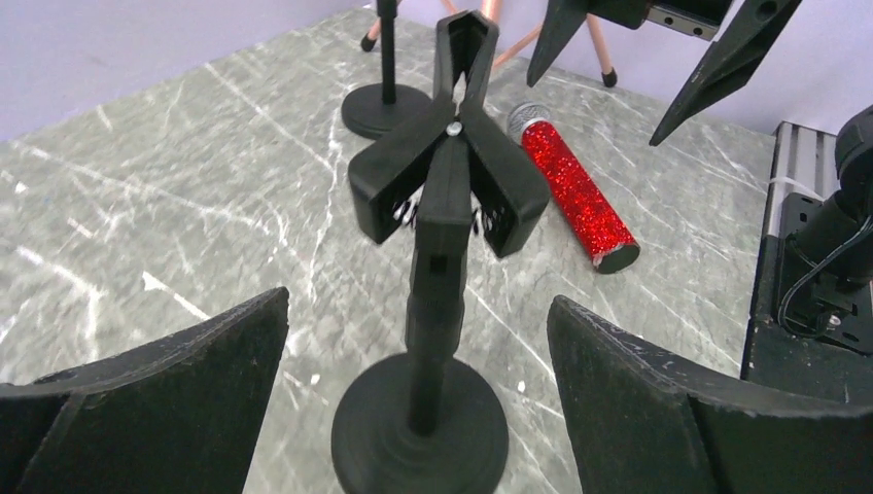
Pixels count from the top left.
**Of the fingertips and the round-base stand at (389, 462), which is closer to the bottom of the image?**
The round-base stand at (389, 462).

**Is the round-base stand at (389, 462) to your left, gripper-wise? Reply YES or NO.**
YES.

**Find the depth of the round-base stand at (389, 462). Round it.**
10 in.

